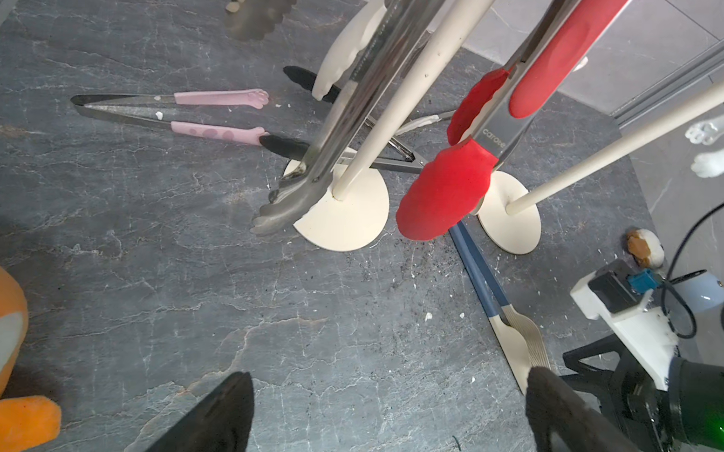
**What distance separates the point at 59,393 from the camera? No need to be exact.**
Roughly 10 in.

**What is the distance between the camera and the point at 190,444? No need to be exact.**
3 in or so.

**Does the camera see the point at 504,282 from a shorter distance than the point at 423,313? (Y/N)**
N

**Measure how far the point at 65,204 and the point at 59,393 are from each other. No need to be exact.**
Close to 6 in.

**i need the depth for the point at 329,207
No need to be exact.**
Close to 15 in.

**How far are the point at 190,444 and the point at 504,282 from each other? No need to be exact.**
Estimated: 18 in.

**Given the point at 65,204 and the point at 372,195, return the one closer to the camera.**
The point at 65,204 is closer.

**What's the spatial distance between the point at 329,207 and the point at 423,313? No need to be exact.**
7 in

